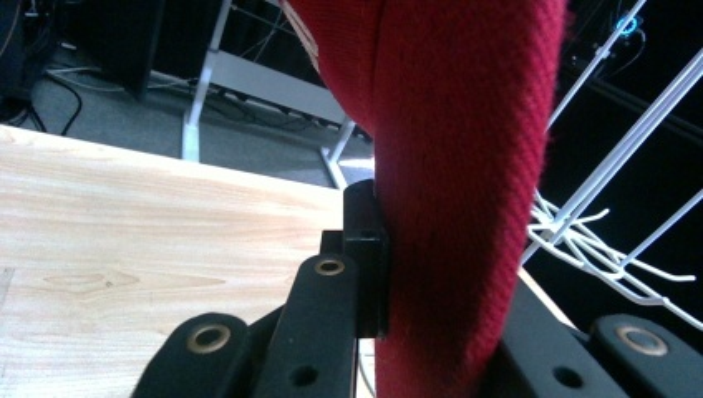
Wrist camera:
depth from camera for point (581, 118)
A rough figure will do. Tell me briefly.
=> 1.3 meters, roughly.
Of the red cloth at (456, 191) and point (171, 62), which has the smaller depth? Tell me briefly.
=> It's the red cloth at (456, 191).
Next, the distance between the red cloth at (456, 191) and point (201, 25). A rough figure will do. Tell me briefly.
=> approx 2.0 meters
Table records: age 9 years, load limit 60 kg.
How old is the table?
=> 9 years
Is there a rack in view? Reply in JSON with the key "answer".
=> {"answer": "yes"}
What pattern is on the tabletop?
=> Wood grain
Which has the larger distance to the camera, point (199, 100) or point (14, 141)? Tell me briefly.
=> Point (199, 100) is more distant.
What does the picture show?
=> A black gripper holds a piece of red fabric beside a pale wooden table, with a white wire rack on the right.
